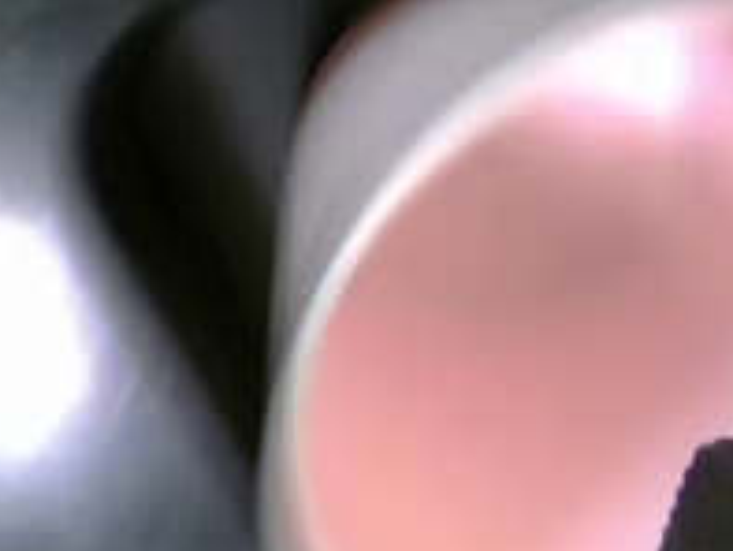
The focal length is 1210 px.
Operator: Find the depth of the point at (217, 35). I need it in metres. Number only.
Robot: 0.184
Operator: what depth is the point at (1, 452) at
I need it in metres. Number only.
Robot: 0.201
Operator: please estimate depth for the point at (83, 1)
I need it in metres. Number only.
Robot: 0.177
